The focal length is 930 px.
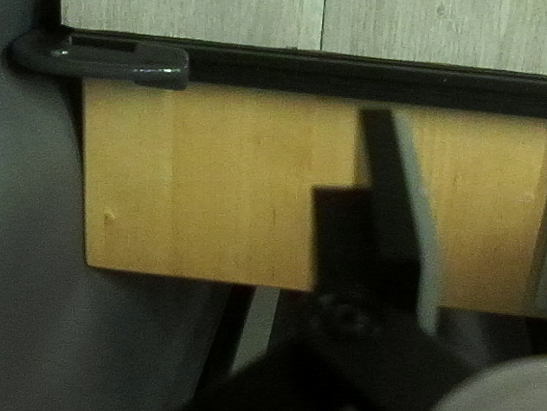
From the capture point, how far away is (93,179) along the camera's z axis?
1.946 feet

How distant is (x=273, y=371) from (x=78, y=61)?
447mm

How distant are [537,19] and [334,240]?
0.428m

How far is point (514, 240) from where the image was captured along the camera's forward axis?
0.568m

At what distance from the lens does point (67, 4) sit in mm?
549

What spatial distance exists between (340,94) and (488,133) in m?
0.091

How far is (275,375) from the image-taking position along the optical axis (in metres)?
0.106

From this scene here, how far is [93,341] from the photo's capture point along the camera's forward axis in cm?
61.8

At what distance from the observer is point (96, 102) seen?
0.570 meters

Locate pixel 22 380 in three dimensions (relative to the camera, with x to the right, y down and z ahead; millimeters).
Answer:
(-140, 97, 529)

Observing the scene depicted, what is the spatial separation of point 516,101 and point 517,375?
0.464m

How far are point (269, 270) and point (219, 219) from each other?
0.152 feet

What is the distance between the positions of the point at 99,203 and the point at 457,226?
0.742 ft

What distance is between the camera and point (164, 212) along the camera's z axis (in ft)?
1.954

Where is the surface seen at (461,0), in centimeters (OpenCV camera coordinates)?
(10.6, -11.5, 51.7)

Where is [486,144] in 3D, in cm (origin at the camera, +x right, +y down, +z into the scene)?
(12.6, -3.6, 54.7)

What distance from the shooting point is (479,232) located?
570mm

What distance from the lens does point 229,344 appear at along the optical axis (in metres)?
0.860
